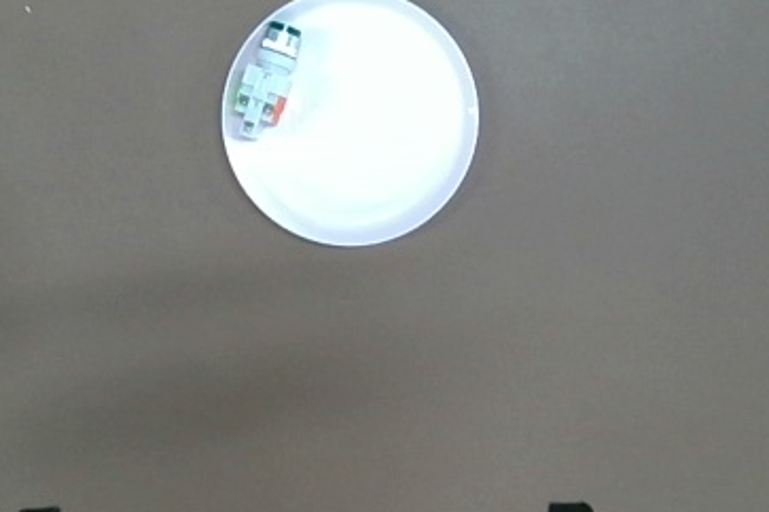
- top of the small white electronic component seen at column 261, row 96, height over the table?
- Its top is 39 millimeters up.
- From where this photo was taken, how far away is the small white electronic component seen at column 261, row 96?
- Depth: 568 millimeters.
